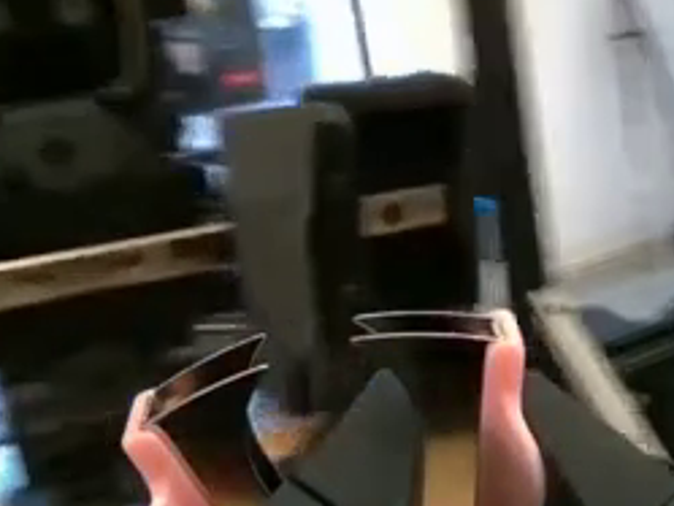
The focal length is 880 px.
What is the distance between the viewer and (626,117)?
3.601 metres

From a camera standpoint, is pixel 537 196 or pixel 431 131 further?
pixel 537 196

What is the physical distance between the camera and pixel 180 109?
0.693 ft

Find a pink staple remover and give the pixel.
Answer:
(493, 472)

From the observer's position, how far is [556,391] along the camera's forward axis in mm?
99

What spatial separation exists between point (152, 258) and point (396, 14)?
3.354m

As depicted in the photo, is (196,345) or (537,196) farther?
(537,196)

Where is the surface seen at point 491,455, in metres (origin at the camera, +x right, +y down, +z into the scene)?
(0.016, 0.021, 0.089)

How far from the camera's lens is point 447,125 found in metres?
0.211

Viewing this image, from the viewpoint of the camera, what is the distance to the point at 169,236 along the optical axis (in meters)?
0.202

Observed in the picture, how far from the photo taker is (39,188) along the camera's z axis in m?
0.197

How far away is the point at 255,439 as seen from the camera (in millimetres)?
120

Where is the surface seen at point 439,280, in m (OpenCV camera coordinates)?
(0.026, 0.007, 0.220)

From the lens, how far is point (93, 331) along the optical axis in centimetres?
20.1

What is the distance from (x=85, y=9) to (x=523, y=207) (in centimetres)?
53.9

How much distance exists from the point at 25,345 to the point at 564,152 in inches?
142.06

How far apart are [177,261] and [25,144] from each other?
0.042 m
